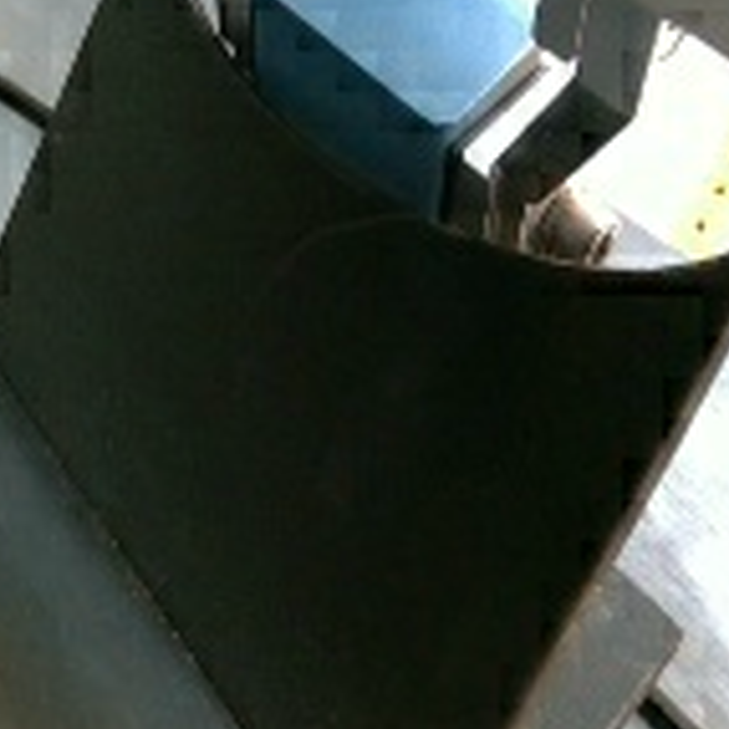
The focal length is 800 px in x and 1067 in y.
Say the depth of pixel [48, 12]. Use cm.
43.1 cm

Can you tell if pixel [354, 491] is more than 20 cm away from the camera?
no

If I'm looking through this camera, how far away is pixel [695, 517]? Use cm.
34.1 cm

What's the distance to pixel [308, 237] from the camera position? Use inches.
4.7 in

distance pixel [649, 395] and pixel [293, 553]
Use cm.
5.0 cm

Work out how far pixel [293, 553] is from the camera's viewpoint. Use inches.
4.4 in

